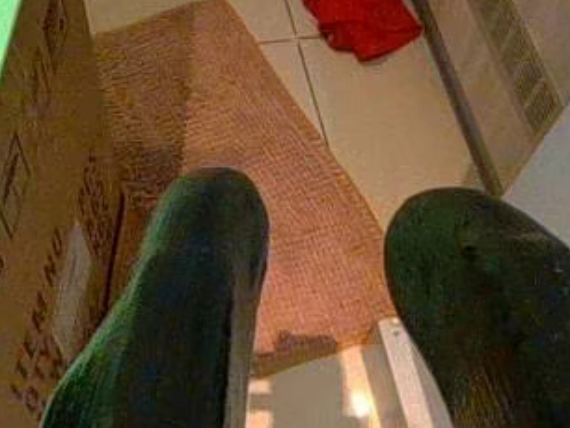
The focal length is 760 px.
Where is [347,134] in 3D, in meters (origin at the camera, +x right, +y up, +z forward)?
(0.073, 0.094, 0.896)

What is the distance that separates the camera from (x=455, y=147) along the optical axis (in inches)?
35.24

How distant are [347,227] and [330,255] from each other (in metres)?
0.039

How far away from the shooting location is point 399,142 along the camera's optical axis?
2.939 ft

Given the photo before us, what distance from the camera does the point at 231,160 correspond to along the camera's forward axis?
2.854 ft

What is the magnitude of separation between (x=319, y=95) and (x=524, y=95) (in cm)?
27.8

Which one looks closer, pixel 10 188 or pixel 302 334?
pixel 10 188

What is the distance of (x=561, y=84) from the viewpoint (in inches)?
25.56

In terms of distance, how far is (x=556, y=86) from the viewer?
0.657 meters

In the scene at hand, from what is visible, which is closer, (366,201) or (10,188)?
(10,188)

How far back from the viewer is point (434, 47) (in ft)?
3.028

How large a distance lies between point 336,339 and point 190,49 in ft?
1.309

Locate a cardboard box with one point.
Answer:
(34, 259)

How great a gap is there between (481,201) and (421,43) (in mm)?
909

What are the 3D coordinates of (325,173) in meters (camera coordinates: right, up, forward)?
(0.045, 0.046, 0.871)

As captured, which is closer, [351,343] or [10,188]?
[10,188]

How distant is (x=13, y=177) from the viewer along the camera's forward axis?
0.309m

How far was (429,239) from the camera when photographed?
0.089m
